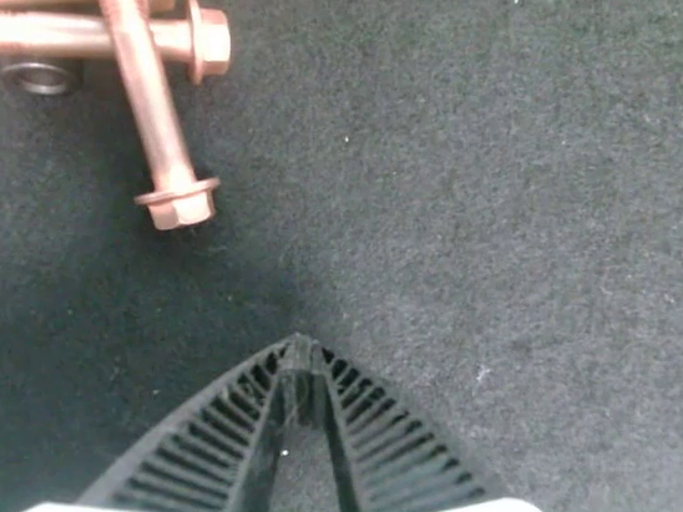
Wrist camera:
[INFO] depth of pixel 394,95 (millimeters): 154
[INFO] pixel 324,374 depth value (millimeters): 117
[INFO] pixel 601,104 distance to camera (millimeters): 152
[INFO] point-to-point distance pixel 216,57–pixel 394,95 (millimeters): 47
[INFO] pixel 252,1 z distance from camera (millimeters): 158
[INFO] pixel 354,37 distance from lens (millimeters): 156
